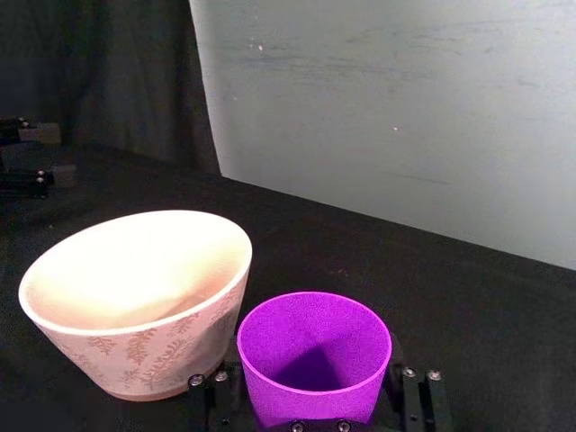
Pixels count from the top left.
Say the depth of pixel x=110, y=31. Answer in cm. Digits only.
74.9
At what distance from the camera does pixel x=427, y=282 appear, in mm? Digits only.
316
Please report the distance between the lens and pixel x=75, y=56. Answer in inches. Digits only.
28.8
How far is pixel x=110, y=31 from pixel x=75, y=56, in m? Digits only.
0.090
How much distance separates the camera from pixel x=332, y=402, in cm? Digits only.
11.5
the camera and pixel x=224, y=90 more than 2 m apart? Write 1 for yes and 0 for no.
0
